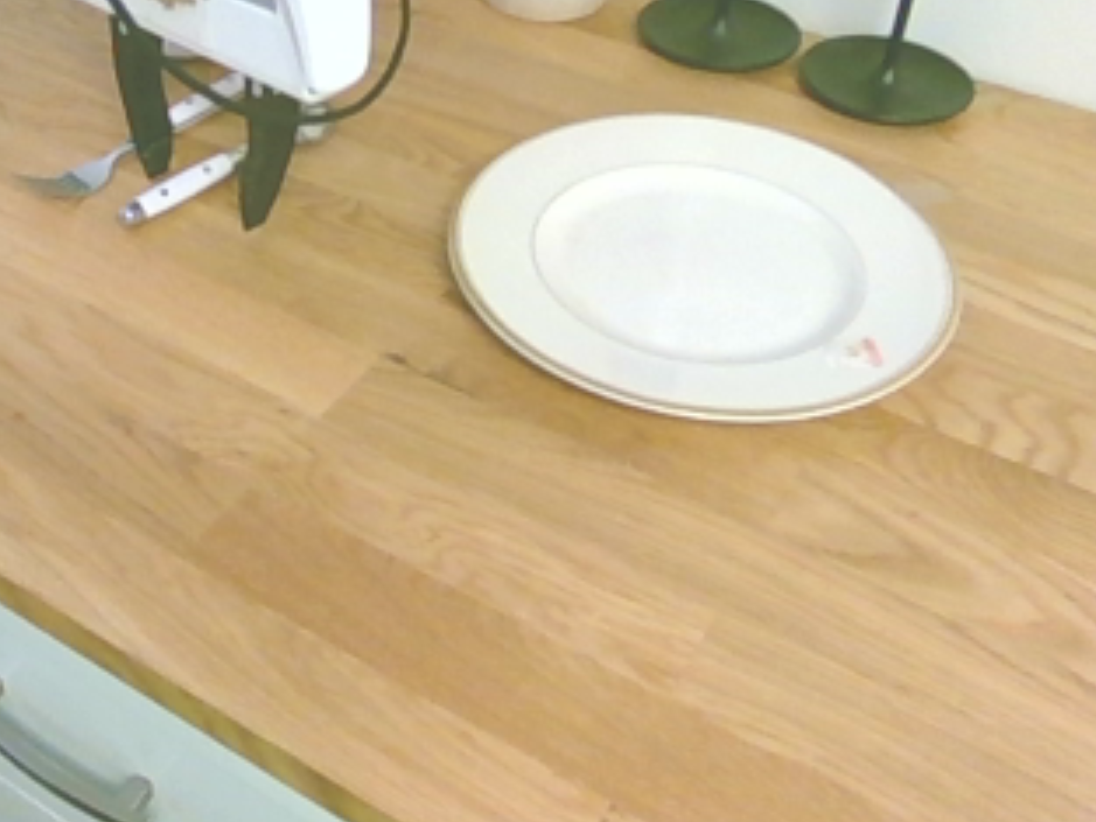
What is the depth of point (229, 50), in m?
0.673
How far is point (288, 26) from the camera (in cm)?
63.6
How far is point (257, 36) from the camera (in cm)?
65.5
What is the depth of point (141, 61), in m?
0.741
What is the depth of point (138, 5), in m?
0.708
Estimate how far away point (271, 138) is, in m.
0.694
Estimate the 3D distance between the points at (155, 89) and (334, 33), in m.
0.161
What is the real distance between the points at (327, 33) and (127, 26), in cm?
15.3
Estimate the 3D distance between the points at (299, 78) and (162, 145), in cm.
15.9
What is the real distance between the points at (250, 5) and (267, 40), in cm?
1.8
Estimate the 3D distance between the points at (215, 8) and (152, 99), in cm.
10.6
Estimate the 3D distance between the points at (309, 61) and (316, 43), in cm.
1.0
